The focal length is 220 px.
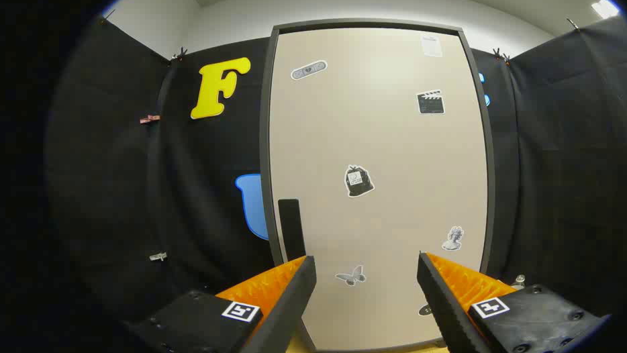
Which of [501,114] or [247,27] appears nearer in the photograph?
[501,114]

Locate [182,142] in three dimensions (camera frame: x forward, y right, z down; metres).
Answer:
(0.810, -0.572, -0.151)

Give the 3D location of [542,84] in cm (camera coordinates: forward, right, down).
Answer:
(50.3, 102.7, -50.6)

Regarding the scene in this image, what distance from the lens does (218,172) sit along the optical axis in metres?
0.813

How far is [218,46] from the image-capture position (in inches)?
31.71

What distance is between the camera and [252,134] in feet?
2.620

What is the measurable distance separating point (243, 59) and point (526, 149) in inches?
55.99

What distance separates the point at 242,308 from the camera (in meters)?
0.077

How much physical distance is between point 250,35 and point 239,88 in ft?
1.315

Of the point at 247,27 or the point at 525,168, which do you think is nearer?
the point at 525,168

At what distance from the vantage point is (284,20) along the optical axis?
85.7cm

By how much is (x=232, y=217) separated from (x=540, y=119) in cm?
145.8

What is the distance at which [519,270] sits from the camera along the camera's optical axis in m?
0.667

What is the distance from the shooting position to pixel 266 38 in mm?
795

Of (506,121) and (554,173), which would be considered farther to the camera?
(506,121)

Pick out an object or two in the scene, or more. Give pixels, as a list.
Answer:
- dark handle (291, 228)
- shoe cabinet (378, 186)

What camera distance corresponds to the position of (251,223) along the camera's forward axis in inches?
31.39

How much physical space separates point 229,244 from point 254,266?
0.141m
